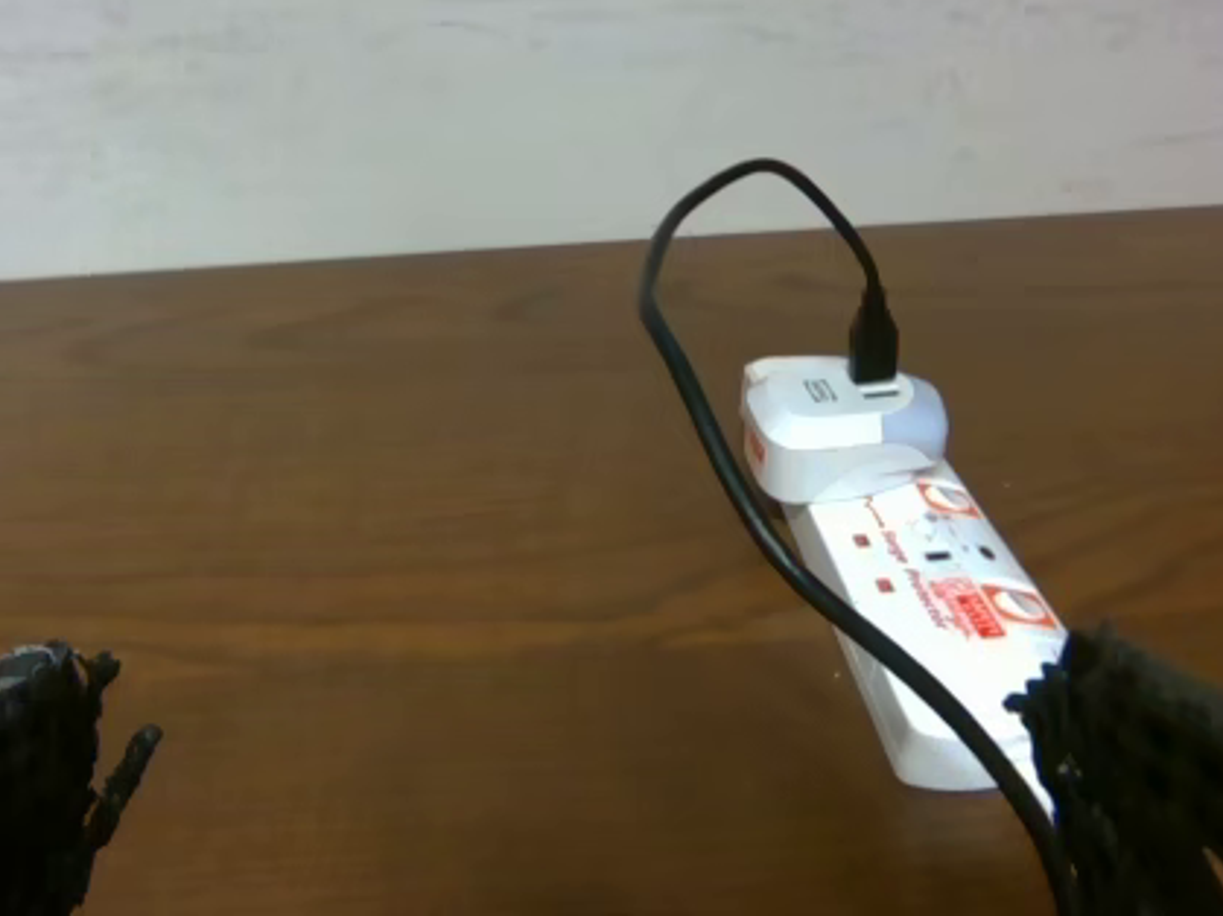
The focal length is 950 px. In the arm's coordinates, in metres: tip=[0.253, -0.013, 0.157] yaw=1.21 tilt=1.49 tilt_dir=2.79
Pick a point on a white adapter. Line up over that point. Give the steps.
White adapter: pixel (836, 421)
Where the gripper would land: below the image
Error right in the image: about 0.092 m
Error up in the image: about 0.220 m
Image right, in the arm's axes = (cos(yaw), sin(yaw)) = (cos(1.21), sin(1.21)) = (0.353, 0.936)
Image up, in the arm's axes = (-sin(yaw), cos(yaw)) = (-0.936, 0.353)
Move = error right * image right + error up * image up = 0.092 * (0.353, 0.936) + 0.220 * (-0.936, 0.353) = (-0.173, 0.164) m
Goal = tip + move = (0.253, -0.013) + (-0.173, 0.164) = (0.080, 0.151) m
Length of the move = sqrt((-0.173)^2 + 0.164^2) = 0.238 m
Lined up before the move (within 0.02 m)? 0.238 >= 0.02, so no
